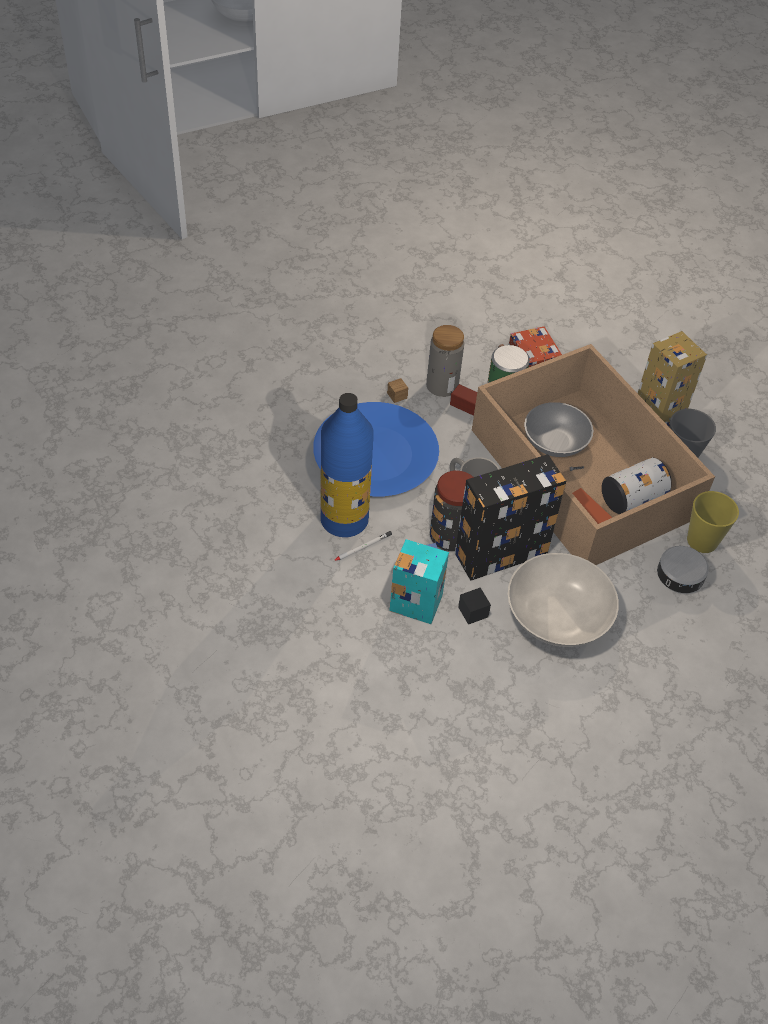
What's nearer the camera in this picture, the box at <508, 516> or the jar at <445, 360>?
The box

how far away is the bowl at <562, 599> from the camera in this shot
~2.07 m

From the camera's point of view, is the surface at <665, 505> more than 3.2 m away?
No

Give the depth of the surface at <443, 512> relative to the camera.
~2.05 m

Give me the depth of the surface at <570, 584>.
~2.08 m

